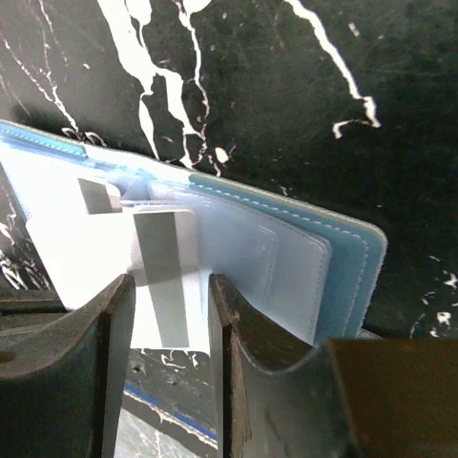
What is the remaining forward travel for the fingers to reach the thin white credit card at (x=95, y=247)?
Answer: 0.2 inches
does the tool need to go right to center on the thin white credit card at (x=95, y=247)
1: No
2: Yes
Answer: 1
